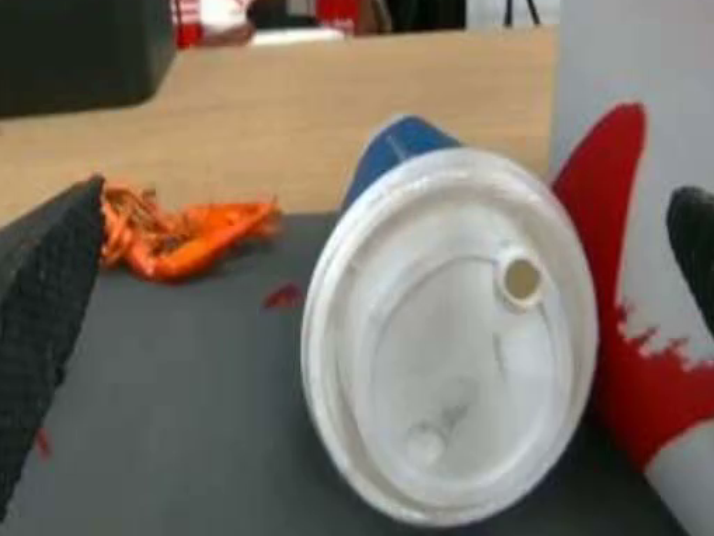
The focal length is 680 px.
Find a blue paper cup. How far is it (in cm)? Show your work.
Pixel: (443, 330)
Edge pixels: (312, 278), (588, 396)
Span in the image = √((588 - 312)² + (396 - 278)²) = 300 px
Real span ≈ 8.9 cm
Depth = focal length × real span / span in the image = 680 × 8.9 / 300 = 20.2 cm
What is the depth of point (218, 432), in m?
0.265
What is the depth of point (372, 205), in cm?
20.3
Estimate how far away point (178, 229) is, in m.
0.359
